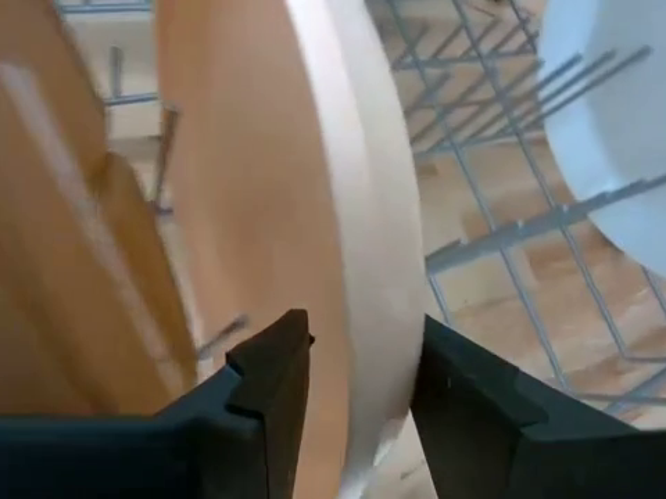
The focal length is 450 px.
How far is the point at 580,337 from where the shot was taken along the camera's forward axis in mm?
392

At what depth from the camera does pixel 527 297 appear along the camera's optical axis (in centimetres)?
37.8

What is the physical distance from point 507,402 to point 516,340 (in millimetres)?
325

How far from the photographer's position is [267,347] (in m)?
0.082

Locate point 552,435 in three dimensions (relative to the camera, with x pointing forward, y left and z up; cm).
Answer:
(5.5, -2.6, -2.2)

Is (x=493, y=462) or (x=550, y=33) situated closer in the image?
(x=493, y=462)

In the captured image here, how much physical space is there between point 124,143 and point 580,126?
0.304 metres

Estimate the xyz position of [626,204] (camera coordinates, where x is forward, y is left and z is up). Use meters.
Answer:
(0.305, -0.190, 0.029)

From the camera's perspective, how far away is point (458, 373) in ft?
0.247

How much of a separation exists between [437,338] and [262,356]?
35 mm

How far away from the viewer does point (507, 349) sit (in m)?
0.357

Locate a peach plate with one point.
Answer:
(268, 180)

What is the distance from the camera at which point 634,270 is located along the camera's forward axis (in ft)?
1.467

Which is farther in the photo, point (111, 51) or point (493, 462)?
point (111, 51)

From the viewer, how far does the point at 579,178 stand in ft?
1.076

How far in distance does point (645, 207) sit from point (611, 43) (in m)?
0.103

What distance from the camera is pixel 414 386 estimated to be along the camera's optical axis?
0.093 meters

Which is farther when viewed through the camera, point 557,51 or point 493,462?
point 557,51
